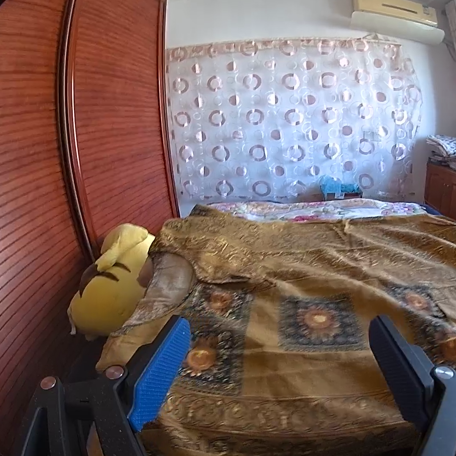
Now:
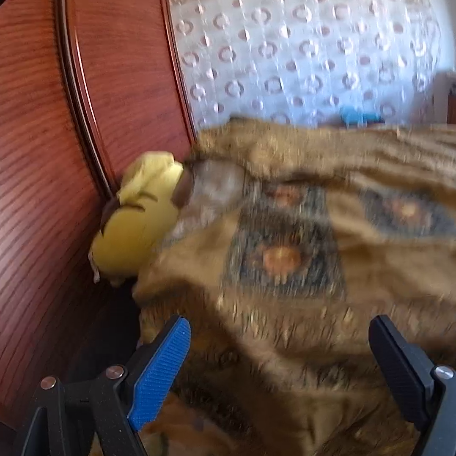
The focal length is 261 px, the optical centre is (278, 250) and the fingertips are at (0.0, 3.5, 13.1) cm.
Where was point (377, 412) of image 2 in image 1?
out of view
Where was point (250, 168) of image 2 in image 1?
[197, 269]
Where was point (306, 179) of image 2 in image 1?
[241, 282]
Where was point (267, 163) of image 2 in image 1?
[213, 264]
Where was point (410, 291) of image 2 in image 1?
[290, 394]
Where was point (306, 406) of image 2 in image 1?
out of view
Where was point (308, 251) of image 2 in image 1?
[221, 354]
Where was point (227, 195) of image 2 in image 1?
[176, 291]
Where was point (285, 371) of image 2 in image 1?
[186, 437]
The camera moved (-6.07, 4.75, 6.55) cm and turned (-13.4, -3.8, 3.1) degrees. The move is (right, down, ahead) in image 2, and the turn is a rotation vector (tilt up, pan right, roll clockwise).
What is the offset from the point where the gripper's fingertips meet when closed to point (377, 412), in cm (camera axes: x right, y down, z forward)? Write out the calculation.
Same point in image 1: out of view, so can't triangulate
Depth by eye ~ 14.0 cm
Right of the camera ~ 6.5 cm
Down from the camera ~ 10.7 cm
Offset = (right, down, depth) - fingertips = (6.5, 10.7, 14.0) - (0.0, 3.5, 13.1) = (6.5, 7.2, 0.9) cm
Between the fingers? no
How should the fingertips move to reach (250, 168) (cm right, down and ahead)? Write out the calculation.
Same point in image 1: (197, 269)
Lens distortion: too large to triangulate
Depth by eye ~ 31.2 cm
Right of the camera ~ -3.5 cm
Down from the camera ~ -10.2 cm
Offset = (right, down, depth) - fingertips = (-3.5, -10.2, 31.2) - (0.0, 3.5, 13.1) = (-3.5, -13.7, 18.1) cm
Between the fingers? no
